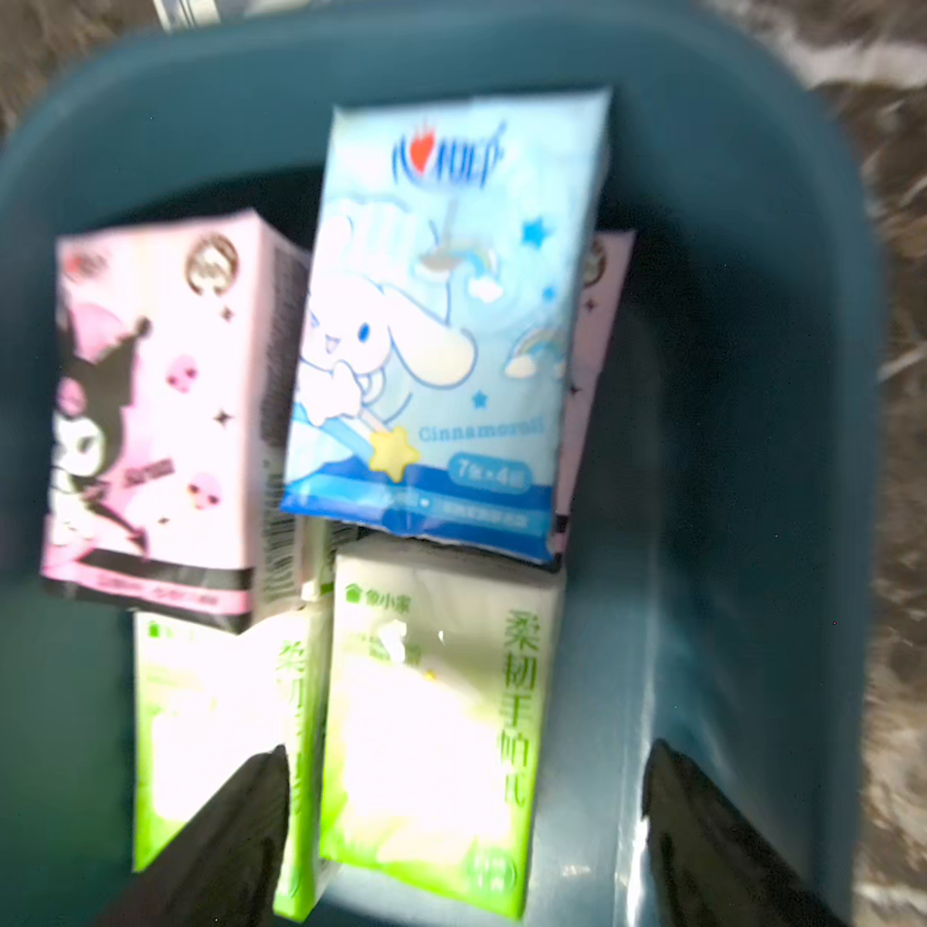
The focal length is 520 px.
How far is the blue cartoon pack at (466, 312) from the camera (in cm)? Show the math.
Actual span ≈ 4.9 cm
Endpoints: (309, 291), (571, 326)
Span in pixels = sqrt((571 - 309)^2 + (326 - 291)^2) = 264 px
Depth = focal length * actual span / span in pixels = 520 * 4.9 / 264 = 9.7 cm
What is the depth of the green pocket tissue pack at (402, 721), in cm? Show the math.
Actual span ≈ 5.0 cm
Endpoints: (328, 712), (540, 738)
Span in pixels = sqrt((540 - 328)^2 + (738 - 712)^2) = 214 px
Depth = focal length * actual span / span in pixels = 520 * 5.0 / 214 = 12.1 cm
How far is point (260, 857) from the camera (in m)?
0.08
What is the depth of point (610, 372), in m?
0.14
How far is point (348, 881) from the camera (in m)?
0.16
